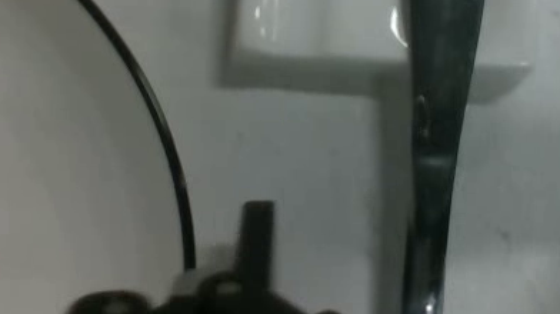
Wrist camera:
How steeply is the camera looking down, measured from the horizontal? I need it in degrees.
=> 86°.
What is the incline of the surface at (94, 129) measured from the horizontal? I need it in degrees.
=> 3°.
